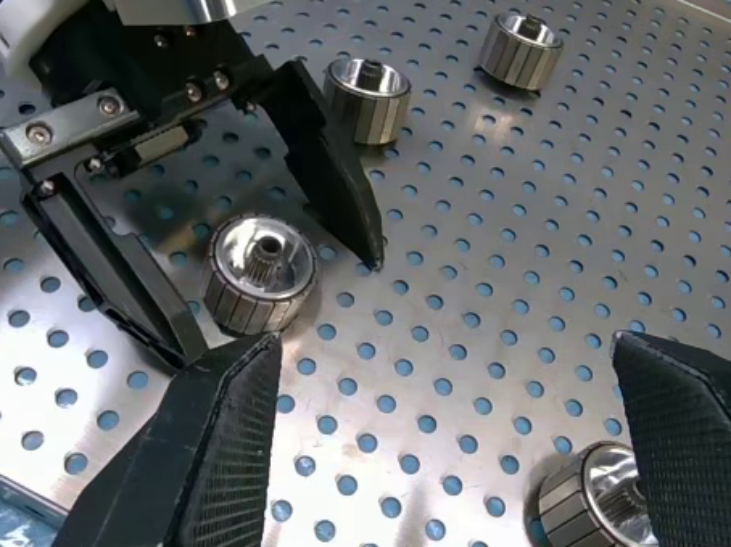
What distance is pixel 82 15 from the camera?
0.538 feet

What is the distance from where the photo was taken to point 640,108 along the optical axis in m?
0.32

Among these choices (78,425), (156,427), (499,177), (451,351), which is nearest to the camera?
(156,427)

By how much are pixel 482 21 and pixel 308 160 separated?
165 mm

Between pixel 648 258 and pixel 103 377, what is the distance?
21.5cm

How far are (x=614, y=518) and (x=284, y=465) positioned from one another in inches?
3.76

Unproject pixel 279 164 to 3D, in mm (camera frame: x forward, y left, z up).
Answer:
(256, 35, 44)

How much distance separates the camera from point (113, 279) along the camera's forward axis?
172 millimetres

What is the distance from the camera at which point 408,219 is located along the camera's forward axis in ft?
0.83

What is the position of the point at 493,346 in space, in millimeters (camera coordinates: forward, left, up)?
(227, -46, -26)

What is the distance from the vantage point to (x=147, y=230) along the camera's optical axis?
229mm

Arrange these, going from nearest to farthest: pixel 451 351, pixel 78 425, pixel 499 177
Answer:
pixel 78 425 < pixel 451 351 < pixel 499 177

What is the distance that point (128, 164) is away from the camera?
193 millimetres

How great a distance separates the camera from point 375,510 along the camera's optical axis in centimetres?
18.9

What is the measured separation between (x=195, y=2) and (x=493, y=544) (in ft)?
0.55

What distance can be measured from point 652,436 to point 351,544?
0.12m

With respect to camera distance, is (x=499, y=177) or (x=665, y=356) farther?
(x=499, y=177)

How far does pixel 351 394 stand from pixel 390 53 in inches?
7.02

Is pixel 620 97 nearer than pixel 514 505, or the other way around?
pixel 514 505

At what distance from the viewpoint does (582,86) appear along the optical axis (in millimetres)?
320

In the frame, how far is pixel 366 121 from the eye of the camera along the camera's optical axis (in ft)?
0.84

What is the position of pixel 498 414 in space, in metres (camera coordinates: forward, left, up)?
(0.213, -0.045, -0.048)

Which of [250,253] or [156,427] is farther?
[250,253]
